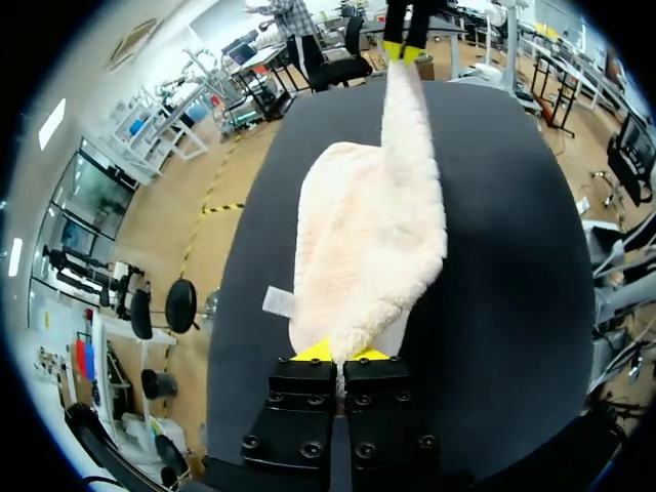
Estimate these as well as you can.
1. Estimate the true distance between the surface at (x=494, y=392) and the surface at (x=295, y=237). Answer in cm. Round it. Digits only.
38
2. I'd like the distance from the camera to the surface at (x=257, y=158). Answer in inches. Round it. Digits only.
65
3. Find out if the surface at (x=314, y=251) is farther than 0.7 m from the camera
no
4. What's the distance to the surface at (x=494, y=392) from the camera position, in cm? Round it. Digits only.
18
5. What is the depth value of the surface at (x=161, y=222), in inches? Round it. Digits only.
75
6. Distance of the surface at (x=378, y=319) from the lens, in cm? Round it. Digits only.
10
